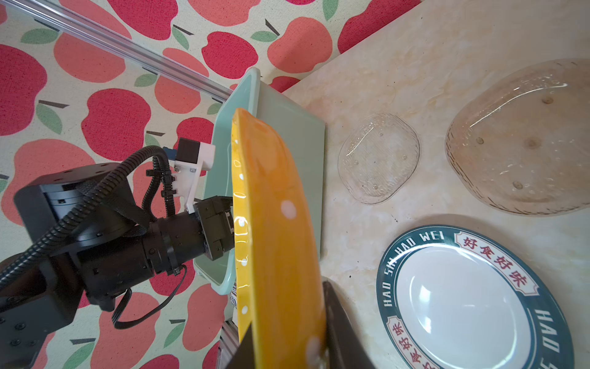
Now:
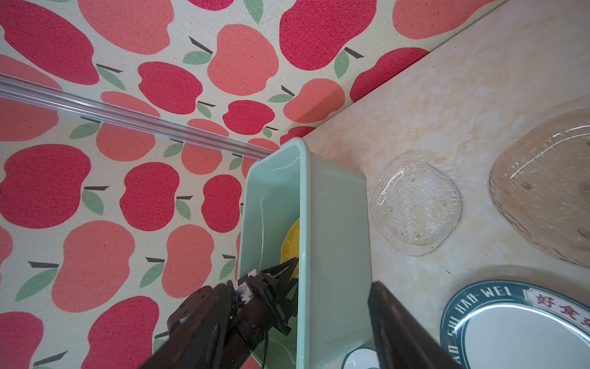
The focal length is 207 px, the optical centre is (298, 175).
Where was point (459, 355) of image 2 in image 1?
[390, 290]
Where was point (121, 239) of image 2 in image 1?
[82, 163]
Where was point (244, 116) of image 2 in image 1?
[225, 54]
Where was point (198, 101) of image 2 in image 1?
[174, 24]
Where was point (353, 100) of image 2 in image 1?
[340, 51]
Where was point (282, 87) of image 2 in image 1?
[266, 21]
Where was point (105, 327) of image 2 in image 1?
hidden
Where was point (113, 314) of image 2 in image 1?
hidden
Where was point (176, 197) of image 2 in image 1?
[146, 132]
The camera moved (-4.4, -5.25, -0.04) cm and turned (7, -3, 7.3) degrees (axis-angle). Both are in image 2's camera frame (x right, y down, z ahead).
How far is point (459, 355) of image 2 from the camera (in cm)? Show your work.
In image 1: (390, 290)
Lens distortion: small, but non-square pixels can throw off triangulation
Depth by eye ~ 27.9 cm
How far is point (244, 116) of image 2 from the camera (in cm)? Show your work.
In image 1: (225, 54)
Lens distortion: small, but non-square pixels can throw off triangulation
Depth by eye ~ 61.7 cm
